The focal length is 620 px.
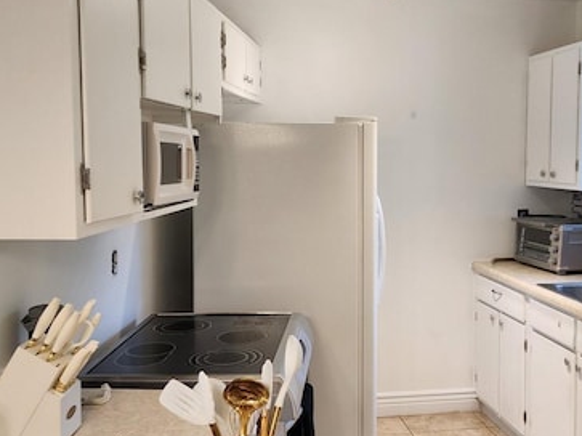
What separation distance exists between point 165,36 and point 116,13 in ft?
1.27

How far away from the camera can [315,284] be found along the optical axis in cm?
279

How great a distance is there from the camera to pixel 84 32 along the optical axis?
139cm

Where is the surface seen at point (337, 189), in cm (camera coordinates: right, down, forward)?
(21, -13, 276)

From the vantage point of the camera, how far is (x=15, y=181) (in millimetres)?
1395

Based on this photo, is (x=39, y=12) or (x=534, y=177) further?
(x=534, y=177)

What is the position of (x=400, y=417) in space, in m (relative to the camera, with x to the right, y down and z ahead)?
(0.68, 1.22, 3.82)

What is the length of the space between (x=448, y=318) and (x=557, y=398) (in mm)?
1026

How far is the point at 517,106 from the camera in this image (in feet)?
12.3

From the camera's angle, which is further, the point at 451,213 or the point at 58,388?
the point at 451,213

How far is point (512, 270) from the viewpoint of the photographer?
11.4ft

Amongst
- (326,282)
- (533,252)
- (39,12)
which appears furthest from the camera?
(533,252)

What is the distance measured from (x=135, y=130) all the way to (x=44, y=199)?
1.28ft

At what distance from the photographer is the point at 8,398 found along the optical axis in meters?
1.49

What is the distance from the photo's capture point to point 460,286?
382 cm

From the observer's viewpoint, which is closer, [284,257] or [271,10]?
[284,257]

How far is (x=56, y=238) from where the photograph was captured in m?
1.41

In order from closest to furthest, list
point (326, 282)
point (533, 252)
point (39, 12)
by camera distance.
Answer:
point (39, 12) < point (326, 282) < point (533, 252)

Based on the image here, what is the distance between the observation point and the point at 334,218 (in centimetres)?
277

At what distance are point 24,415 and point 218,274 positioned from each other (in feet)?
4.50

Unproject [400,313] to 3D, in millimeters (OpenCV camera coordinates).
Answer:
(679, 587, 3807)

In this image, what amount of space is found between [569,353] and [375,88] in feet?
6.05

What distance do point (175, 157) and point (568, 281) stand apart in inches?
86.2
